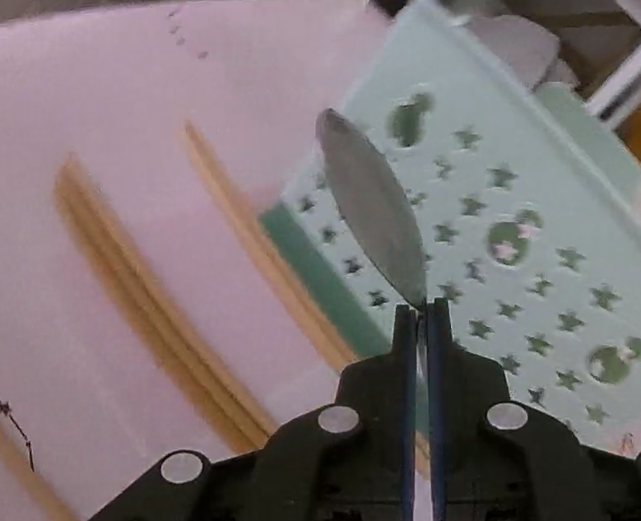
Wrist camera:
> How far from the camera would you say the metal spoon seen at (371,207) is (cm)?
12.5
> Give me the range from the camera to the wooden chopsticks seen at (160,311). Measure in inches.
8.5
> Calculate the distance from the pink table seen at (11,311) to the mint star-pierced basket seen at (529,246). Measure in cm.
21.6
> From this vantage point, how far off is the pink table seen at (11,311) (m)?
0.181
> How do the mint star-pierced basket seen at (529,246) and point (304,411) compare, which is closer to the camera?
mint star-pierced basket seen at (529,246)
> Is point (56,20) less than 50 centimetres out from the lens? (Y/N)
Y
